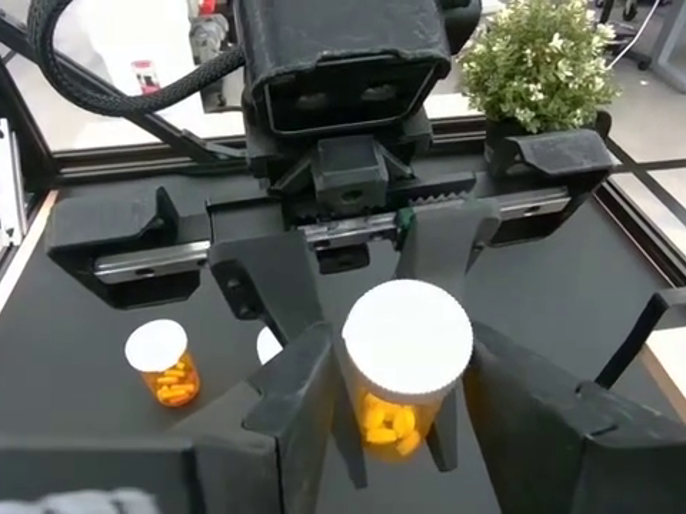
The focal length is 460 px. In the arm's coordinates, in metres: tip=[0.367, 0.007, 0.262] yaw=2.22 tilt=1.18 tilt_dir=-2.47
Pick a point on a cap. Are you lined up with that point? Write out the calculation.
Cap: at (406, 336)
Spot straight below the gripper: (395, 337)
Gap right in the image ~ 0.001 m
Gap up in the image ~ -0.008 m
Image right, in the arm's axes = (cos(yaw), sin(yaw)) = (cos(2.22), sin(2.22)) = (-0.605, 0.797)
Image up, in the arm's axes = (-sin(yaw), cos(yaw)) = (-0.797, -0.605)
Move = gap right * image right + gap up * image up = 0.001 * (-0.605, 0.797) + (-0.008) * (-0.797, -0.605) = (0.006, 0.006) m
Goal = tip + move = (0.367, 0.007) + (0.006, 0.006) = (0.373, 0.013) m
Length of the move = sqrt(0.006**2 + 0.006**2) = 0.008 m
Lined up (within 0.02 m)? 0.008 < 0.02, so yes
